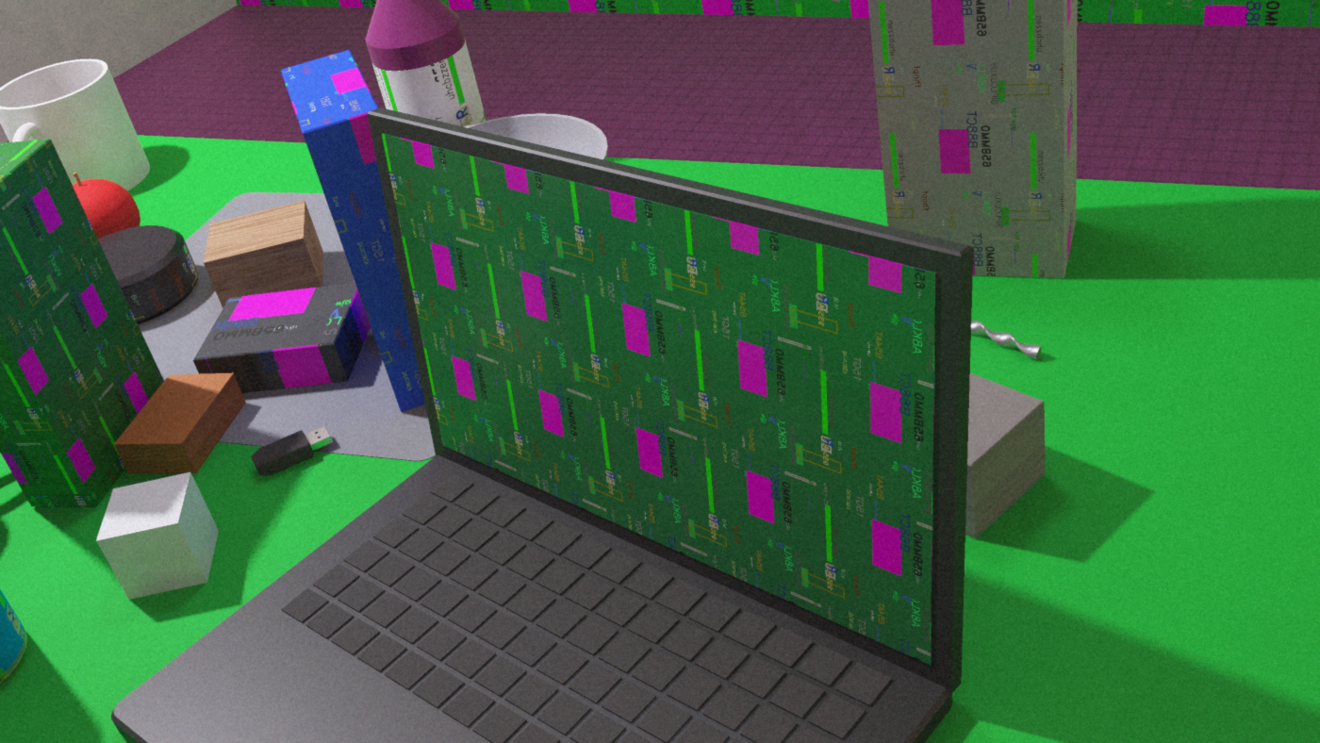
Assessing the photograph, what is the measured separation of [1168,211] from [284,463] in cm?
53.1

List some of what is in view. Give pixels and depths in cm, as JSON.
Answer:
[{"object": "plug", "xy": [289, 451], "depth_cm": 74.4}, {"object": "cube", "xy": [158, 536], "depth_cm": 66.2}]

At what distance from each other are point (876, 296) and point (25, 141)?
491 millimetres

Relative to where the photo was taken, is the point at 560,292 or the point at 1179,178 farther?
the point at 1179,178

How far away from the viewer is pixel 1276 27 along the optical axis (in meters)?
2.819

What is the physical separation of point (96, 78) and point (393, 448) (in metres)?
0.510

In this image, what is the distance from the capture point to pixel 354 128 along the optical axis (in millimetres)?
681

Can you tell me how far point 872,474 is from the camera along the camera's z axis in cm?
50.9

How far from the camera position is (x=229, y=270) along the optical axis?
2.901 ft

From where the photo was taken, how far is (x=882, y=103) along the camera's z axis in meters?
0.742

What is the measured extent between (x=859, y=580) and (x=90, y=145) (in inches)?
31.00

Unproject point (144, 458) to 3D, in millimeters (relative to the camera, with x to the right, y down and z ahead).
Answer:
(-287, 49, 760)

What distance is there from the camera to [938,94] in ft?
2.388

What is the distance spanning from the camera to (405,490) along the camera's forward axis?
695mm

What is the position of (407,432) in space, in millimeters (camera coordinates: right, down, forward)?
(-140, 34, 757)

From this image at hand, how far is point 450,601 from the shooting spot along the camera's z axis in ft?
2.038

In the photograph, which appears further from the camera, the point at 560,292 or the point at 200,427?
the point at 200,427

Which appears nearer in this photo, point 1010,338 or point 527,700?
point 527,700
